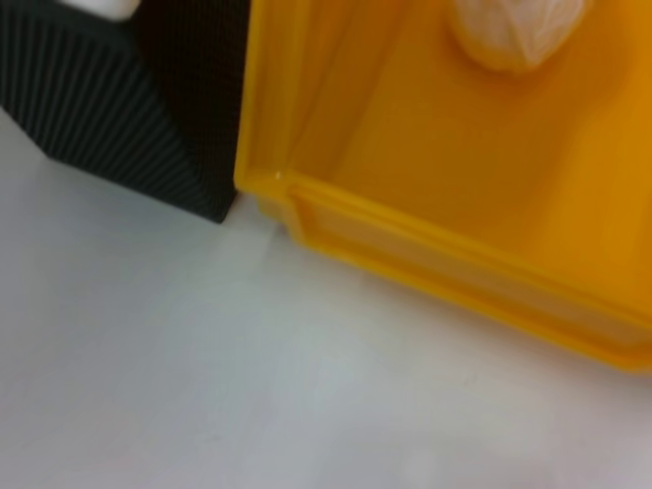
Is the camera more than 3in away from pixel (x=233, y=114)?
yes
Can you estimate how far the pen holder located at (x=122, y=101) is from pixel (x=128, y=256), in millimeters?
about 78mm
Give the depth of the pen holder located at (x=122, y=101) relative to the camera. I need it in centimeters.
about 15.3cm
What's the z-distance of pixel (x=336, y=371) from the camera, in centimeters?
about 20.5cm
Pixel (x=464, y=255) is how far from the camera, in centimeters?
about 15.8cm
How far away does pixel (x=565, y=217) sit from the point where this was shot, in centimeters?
about 22.4cm
